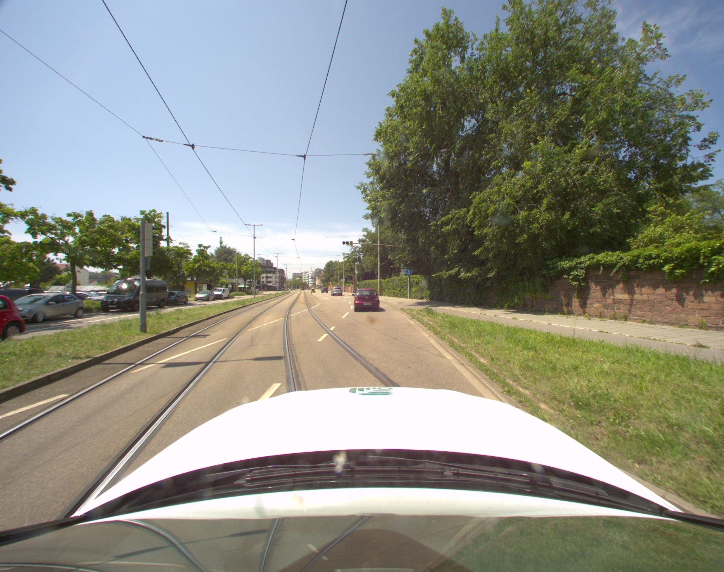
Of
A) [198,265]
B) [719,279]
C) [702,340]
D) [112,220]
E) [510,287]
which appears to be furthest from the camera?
[198,265]

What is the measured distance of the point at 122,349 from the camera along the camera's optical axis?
6632 mm

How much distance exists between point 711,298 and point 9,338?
66.7 ft

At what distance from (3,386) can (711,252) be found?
15.5 metres

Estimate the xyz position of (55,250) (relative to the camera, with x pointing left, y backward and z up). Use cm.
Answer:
(2077, -1804, 223)

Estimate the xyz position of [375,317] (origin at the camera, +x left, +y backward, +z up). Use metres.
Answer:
(-0.43, -14.05, -1.69)

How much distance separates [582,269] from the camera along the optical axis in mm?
10878

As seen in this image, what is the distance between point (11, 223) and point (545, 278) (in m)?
30.0

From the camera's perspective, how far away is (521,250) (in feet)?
41.4

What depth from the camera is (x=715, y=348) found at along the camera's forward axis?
5818 millimetres

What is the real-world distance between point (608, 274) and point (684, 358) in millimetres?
6692

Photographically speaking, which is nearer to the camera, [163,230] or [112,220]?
[112,220]

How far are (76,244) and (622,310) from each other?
3187 cm

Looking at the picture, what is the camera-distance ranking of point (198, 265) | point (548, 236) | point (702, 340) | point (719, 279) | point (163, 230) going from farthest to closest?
point (198, 265), point (163, 230), point (548, 236), point (719, 279), point (702, 340)

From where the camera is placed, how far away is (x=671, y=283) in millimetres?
8450

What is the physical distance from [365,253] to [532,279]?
157 ft

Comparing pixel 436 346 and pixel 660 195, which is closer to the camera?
pixel 436 346

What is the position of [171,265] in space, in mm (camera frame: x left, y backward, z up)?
(21078, -29231, 2039)

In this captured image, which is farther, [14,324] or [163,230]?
[163,230]

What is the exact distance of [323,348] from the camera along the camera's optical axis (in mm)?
7114

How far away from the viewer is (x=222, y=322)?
13223mm

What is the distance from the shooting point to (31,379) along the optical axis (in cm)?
438

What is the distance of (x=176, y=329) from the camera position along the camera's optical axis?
1008 cm
